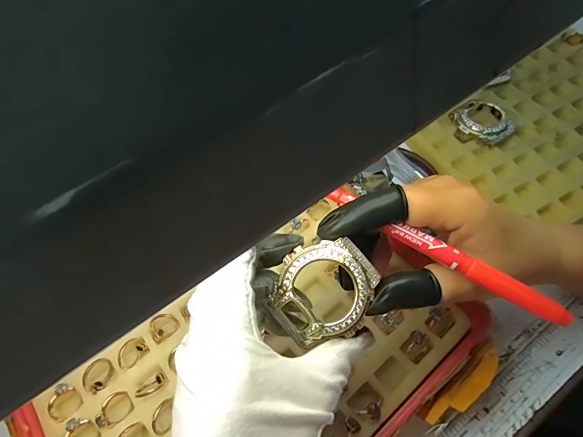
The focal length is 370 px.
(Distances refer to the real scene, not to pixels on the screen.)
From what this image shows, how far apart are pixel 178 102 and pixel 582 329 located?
0.496 meters

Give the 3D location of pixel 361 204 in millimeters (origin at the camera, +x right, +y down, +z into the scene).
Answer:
(35, -7, 185)

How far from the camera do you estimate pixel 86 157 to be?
1.537 ft

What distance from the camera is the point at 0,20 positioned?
1.323ft

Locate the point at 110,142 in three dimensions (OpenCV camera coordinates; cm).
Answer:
(-23.5, -9.9, 48.1)

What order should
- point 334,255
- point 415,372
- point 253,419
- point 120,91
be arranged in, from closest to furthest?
point 253,419 → point 334,255 → point 415,372 → point 120,91

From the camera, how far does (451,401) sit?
0.227 meters

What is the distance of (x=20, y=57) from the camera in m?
0.422

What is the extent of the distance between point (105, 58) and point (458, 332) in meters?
0.494

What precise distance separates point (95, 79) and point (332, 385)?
47.2cm

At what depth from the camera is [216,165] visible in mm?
524

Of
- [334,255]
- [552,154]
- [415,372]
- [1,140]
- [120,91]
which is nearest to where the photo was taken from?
[334,255]

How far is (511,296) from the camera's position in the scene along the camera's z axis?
0.577 feet

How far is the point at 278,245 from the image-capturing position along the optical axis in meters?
0.185

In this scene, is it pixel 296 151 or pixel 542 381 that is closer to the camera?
pixel 542 381

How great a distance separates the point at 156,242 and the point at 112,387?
25.7cm

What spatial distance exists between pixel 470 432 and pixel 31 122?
0.529 meters

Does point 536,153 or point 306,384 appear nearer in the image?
point 306,384

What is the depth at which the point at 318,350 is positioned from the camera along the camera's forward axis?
0.569 feet

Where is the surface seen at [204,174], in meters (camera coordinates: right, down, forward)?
(-0.122, -0.062, 0.522)

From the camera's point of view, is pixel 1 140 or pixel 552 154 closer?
pixel 552 154

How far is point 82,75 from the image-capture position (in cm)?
45.9

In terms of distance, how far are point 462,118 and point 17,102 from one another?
1.586 feet
